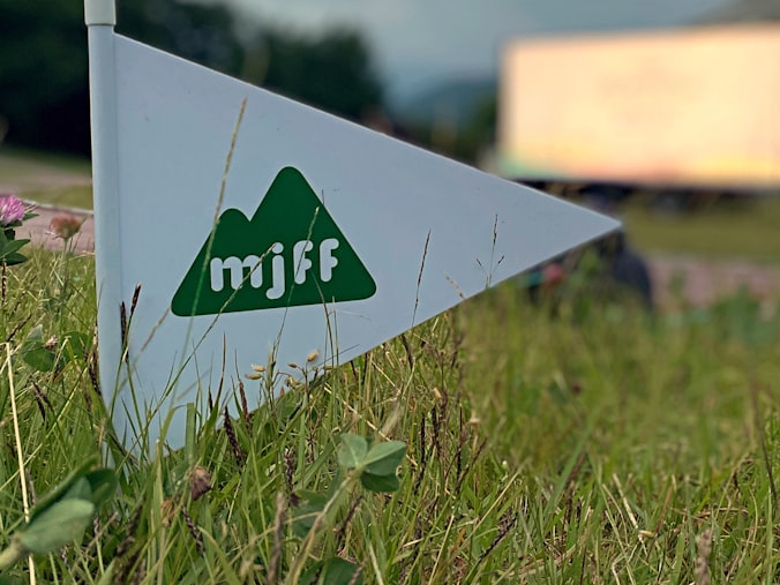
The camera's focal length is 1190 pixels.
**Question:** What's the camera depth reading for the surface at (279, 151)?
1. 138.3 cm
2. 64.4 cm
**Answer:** 2. 64.4 cm

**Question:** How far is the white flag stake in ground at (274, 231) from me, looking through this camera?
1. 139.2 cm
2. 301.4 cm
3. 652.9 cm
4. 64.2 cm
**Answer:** 4. 64.2 cm

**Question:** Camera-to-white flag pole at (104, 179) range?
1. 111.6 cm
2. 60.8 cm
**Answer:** 2. 60.8 cm

